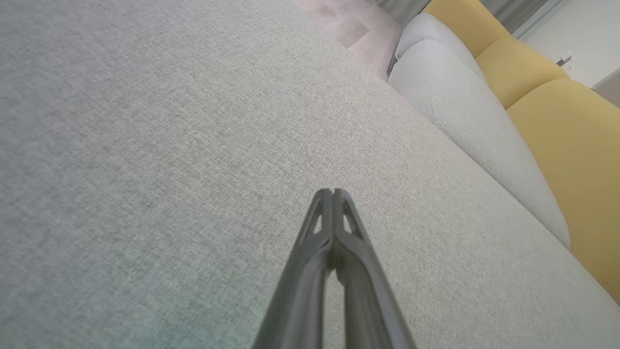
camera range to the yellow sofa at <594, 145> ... 833 mm
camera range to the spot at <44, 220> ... 107 mm
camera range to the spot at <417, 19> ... 2130 mm
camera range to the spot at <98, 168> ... 126 mm
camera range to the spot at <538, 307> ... 236 mm
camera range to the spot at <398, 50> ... 1721 mm
